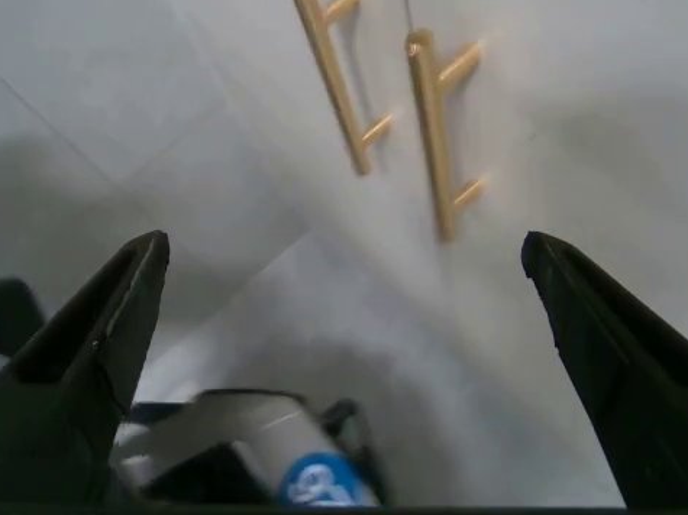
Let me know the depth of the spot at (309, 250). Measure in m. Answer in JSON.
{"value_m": 0.959}
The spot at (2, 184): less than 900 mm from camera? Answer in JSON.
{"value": true}
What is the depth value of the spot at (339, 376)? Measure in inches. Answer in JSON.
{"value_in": 33.2}
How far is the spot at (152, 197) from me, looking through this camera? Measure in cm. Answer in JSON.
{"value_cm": 70.2}
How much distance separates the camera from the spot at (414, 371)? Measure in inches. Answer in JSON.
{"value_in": 31.9}
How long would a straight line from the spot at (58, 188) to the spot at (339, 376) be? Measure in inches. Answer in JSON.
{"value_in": 21.2}
